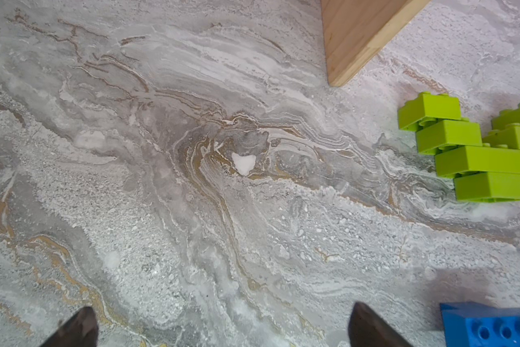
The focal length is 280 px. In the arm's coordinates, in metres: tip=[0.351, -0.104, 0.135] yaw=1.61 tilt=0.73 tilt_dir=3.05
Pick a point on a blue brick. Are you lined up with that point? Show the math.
Blue brick: at (495, 340)
Spot straight below the gripper: (207, 273)
Error right in the picture ≈ 0.192 m
Error up in the picture ≈ -0.039 m
Picture right, in the arm's axes = (cos(yaw), sin(yaw)) = (cos(1.61), sin(1.61)) = (-0.039, 0.999)
Picture up, in the arm's axes = (-sin(yaw), cos(yaw)) = (-0.999, -0.039)
Move = error right · picture right + error up · picture up = 0.192 · (-0.039, 0.999) + (-0.039) · (-0.999, -0.039) = (0.031, 0.193) m
Target = tip + move = (0.351, -0.104) + (0.031, 0.193) = (0.382, 0.089) m
Distance to move = √(0.031² + 0.193²) = 0.195 m
Lined up (within 0.02 m)? 0.195 ≥ 0.02, so no
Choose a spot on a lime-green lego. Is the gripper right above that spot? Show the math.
Lime-green lego: at (430, 108)
Spot straight below the gripper: (207, 273)
Error right in the picture ≈ 0.182 m
Error up in the picture ≈ 0.120 m
Picture right, in the arm's axes = (cos(yaw), sin(yaw)) = (cos(1.61), sin(1.61)) = (-0.039, 0.999)
Picture up, in the arm's axes = (-sin(yaw), cos(yaw)) = (-0.999, -0.039)
Move = error right · picture right + error up · picture up = 0.182 · (-0.039, 0.999) + 0.120 · (-0.999, -0.039) = (-0.127, 0.177) m
Target = tip + move = (0.351, -0.104) + (-0.127, 0.177) = (0.224, 0.073) m
Distance to move = √((-0.127)² + 0.177²) = 0.218 m
Lined up (within 0.02 m)? 0.218 ≥ 0.02, so no
